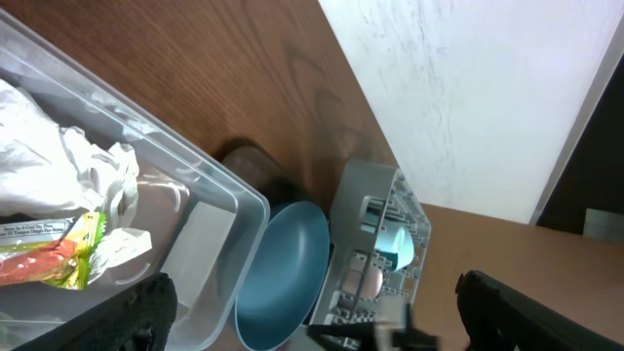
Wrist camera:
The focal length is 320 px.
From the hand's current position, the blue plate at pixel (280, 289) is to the left.
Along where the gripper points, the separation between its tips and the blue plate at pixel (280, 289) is 28.7 centimetres.
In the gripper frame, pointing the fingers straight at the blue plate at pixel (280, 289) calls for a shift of 5.2 centimetres to the left and 29.6 centimetres down.
